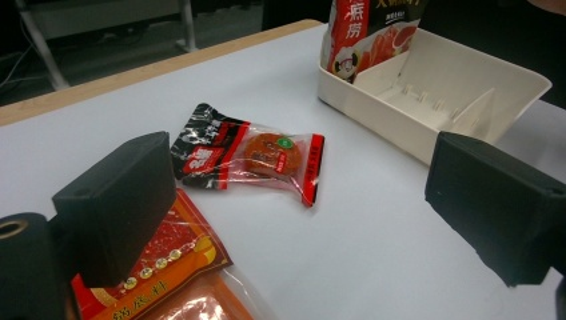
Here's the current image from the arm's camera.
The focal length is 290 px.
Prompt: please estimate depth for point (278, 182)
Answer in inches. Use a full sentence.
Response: Measured from the camera, point (278, 182) is 11.1 inches away.

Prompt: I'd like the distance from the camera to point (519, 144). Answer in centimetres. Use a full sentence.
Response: The distance from the camera to point (519, 144) is 38.1 centimetres.

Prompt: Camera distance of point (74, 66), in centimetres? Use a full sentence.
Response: From the lens, point (74, 66) is about 164.3 centimetres away.

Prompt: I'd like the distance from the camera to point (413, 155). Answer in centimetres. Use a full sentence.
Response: From where the picture was taken, point (413, 155) is about 33.7 centimetres away.

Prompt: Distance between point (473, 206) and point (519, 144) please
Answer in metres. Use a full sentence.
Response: In the real scene, point (473, 206) and point (519, 144) are separated by 0.405 metres, point to point.

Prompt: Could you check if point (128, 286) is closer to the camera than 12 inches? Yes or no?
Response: yes

